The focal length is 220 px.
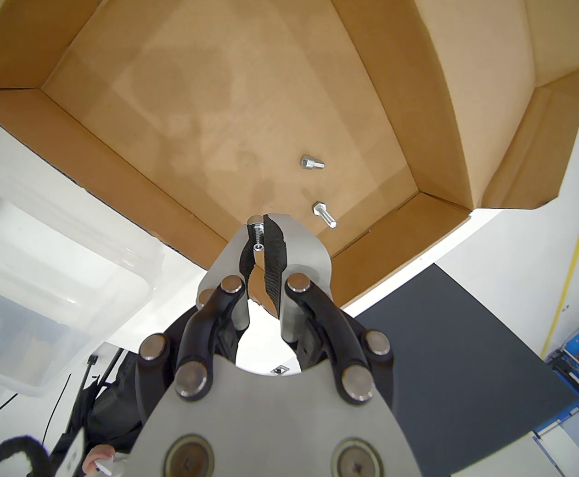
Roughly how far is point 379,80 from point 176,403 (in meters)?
0.24

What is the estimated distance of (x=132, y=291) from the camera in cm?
24.7

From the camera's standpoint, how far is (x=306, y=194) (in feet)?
0.75

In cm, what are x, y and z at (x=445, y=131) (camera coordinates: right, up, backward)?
(12.1, 8.3, -16.6)

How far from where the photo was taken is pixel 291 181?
0.714 ft

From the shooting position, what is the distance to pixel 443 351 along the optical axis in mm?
745

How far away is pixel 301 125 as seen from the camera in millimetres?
191

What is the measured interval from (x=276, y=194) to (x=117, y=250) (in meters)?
0.17

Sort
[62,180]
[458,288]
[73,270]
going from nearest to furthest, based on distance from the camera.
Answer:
[62,180]
[73,270]
[458,288]

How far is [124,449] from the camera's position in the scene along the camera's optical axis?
760mm

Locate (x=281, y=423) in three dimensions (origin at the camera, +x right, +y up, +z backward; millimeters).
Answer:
(-2, -43, -51)

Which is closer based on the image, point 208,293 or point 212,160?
point 208,293

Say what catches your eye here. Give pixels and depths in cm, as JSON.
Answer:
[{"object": "small bolt", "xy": [257, 234], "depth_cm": 12.8}, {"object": "loose bolt", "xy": [311, 163], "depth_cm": 20.3}]

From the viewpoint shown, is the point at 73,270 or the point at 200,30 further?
the point at 73,270

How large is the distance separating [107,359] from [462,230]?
1813 millimetres

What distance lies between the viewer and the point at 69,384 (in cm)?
131.4

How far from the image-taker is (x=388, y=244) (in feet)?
0.80

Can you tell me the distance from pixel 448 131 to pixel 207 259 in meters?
0.22
